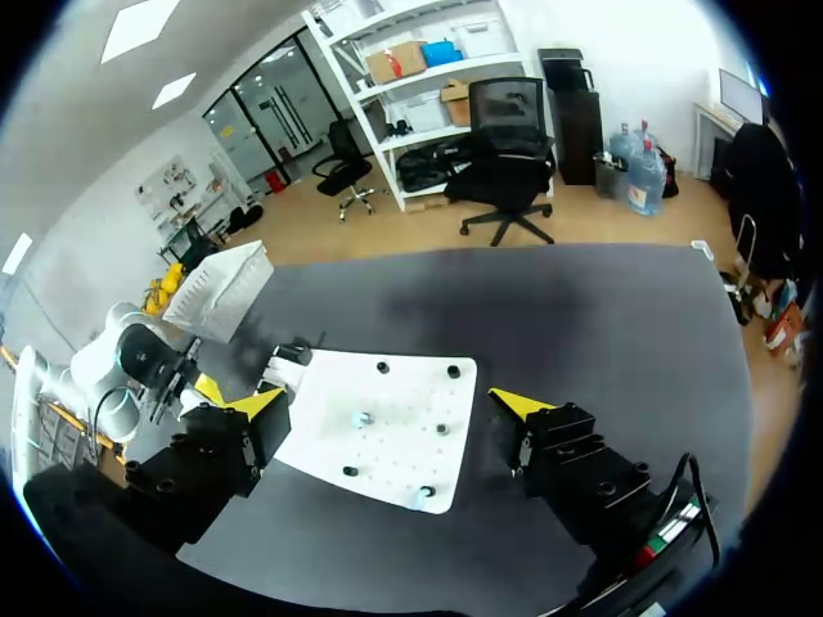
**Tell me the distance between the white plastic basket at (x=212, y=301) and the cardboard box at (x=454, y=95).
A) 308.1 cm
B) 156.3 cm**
B

